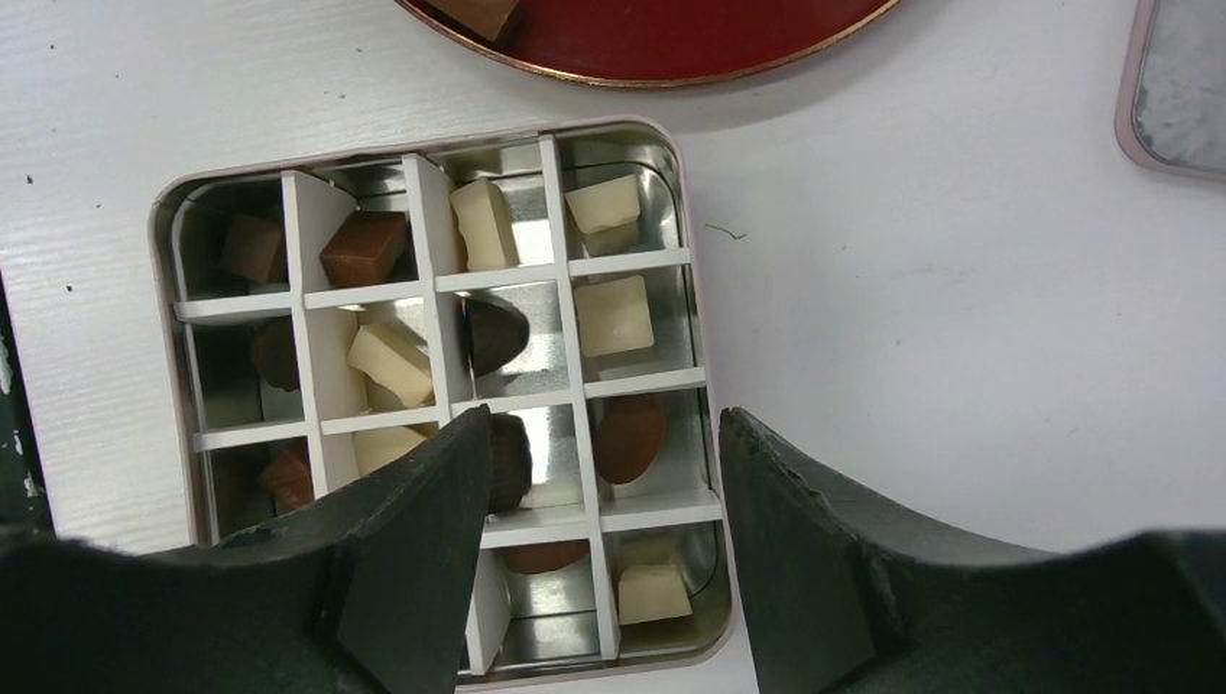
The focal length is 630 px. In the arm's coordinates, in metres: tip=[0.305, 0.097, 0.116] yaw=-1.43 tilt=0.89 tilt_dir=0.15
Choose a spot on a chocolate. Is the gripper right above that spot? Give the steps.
Chocolate: pixel (253, 252)
Spot straight below the gripper: (606, 399)
Error right in the image: about -0.137 m
Error up in the image: about 0.054 m
Image right, in the arm's axes = (cos(yaw), sin(yaw)) = (cos(-1.43), sin(-1.43)) = (0.140, -0.990)
Image up, in the arm's axes = (-sin(yaw), cos(yaw)) = (0.990, 0.140)
Move = error right * image right + error up * image up = -0.137 * (0.140, -0.990) + 0.054 * (0.990, 0.140) = (0.034, 0.143) m
Goal = tip + move = (0.305, 0.097) + (0.034, 0.143) = (0.339, 0.240) m
Length of the move = sqrt(0.034^2 + 0.143^2) = 0.147 m
Lined up (within 0.02 m)? 0.147 >= 0.02, so no
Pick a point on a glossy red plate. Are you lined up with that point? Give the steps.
Glossy red plate: pixel (649, 44)
Spot straight below the gripper: (606, 399)
Error right in the image: about 0.017 m
Error up in the image: about 0.141 m
Image right, in the arm's axes = (cos(yaw), sin(yaw)) = (cos(-1.43), sin(-1.43)) = (0.140, -0.990)
Image up, in the arm's axes = (-sin(yaw), cos(yaw)) = (0.990, 0.140)
Move = error right * image right + error up * image up = 0.017 * (0.140, -0.990) + 0.141 * (0.990, 0.140) = (0.142, 0.003) m
Goal = tip + move = (0.305, 0.097) + (0.142, 0.003) = (0.447, 0.100) m
Length of the move = sqrt(0.142^2 + 0.003^2) = 0.142 m
Lined up (within 0.02 m)? 0.142 >= 0.02, so no
